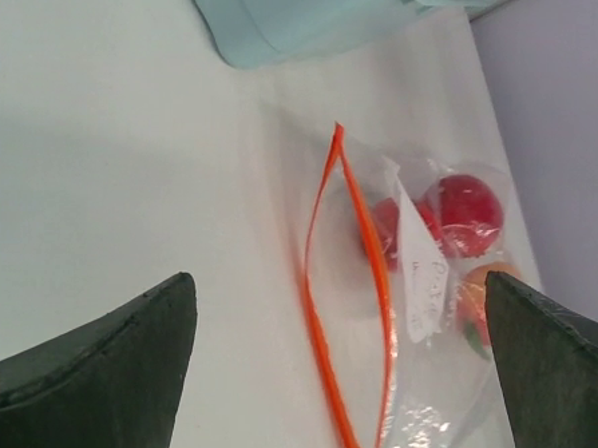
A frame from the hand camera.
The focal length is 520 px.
Q: Would the spot at pixel (270, 371) be farther from the viewpoint than the spot at pixel (422, 137)?
(a) No
(b) Yes
A: a
Q: What's the camera's distance to the spot at pixel (373, 83)?
(a) 33.5 cm
(b) 22.3 cm
(c) 50.5 cm
(d) 14.8 cm
A: c
Q: From the camera, how far is the spot at pixel (265, 383)?
(a) 17.1 cm
(b) 10.0 cm
(c) 29.1 cm
(d) 49.7 cm
A: c
Q: Length of the straight line joining the spot at pixel (240, 349) and the spot at pixel (270, 371)?
(a) 0.8 cm
(b) 1.5 cm
(c) 2.5 cm
(d) 4.3 cm
A: c
